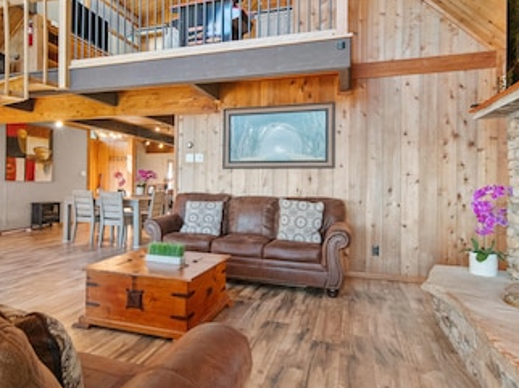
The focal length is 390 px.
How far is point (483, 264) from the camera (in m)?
2.72
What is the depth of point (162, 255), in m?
2.86
